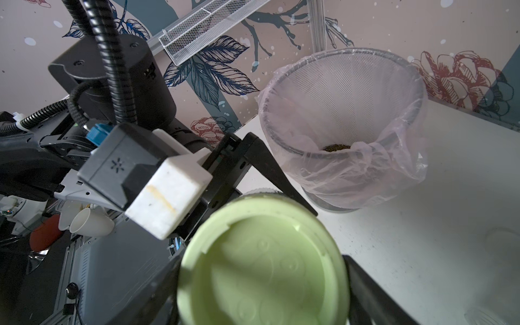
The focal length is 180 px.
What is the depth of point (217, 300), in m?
0.087
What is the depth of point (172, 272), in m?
0.082
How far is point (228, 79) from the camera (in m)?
0.693
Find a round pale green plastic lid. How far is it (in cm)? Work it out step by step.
Pixel: (264, 271)
Edges: (182, 259), (343, 259)
Apparent size = 343 - 182 = 161 px
Real size ≈ 7.3 cm
Distance = focal length × real size / apparent size = 180 × 7.3 / 161 = 8.2 cm
